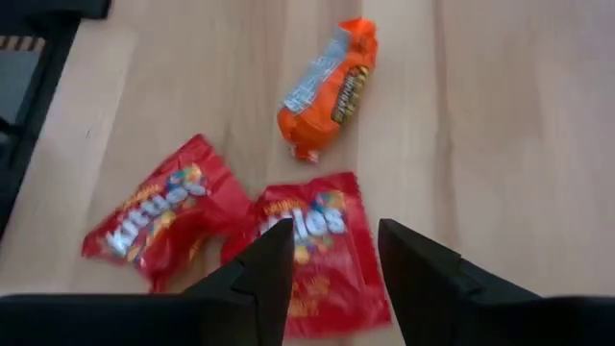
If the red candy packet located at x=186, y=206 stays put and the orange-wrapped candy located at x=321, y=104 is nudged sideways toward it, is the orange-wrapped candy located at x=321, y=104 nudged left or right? Left.
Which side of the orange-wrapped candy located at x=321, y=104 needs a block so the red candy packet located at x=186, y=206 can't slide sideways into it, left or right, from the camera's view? Left.
